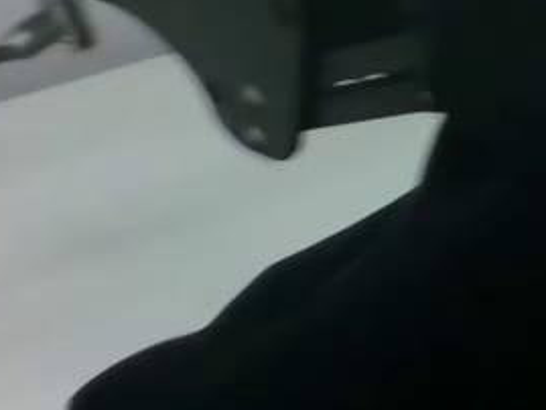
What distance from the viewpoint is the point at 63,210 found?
1.879ft

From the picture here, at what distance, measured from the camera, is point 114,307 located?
1.504 feet

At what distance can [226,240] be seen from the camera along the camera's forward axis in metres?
0.500

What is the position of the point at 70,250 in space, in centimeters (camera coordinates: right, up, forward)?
(-8.3, -1.9, 52.2)

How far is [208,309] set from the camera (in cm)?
43.9

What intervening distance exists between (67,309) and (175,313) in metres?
0.047

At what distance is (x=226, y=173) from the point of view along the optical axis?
581mm

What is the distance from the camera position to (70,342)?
0.437 meters

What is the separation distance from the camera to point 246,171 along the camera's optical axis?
0.579m

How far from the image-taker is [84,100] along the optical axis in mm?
762

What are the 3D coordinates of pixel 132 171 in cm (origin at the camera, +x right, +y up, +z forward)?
(-6.8, 1.6, 61.1)

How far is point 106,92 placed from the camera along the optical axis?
77.0cm

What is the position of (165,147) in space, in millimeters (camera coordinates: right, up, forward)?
(-54, 30, 639)
